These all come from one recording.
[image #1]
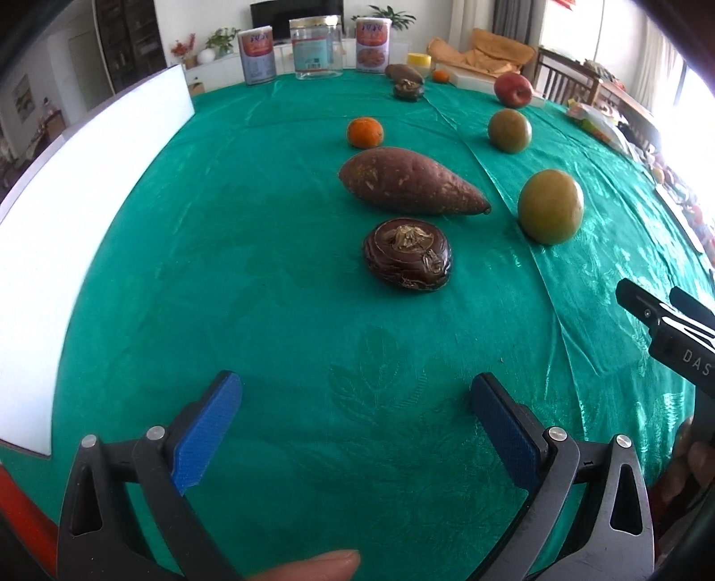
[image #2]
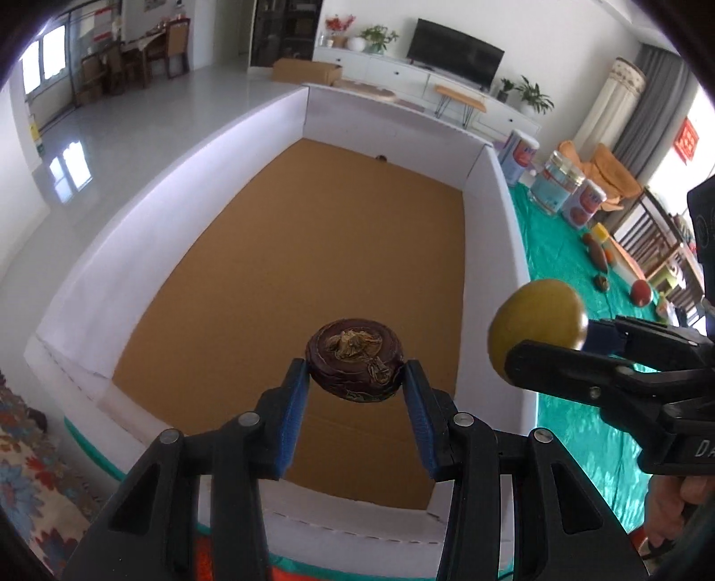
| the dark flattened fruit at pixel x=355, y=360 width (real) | 4 cm. |
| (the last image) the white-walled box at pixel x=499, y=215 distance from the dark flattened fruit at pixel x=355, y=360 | 23 cm. |
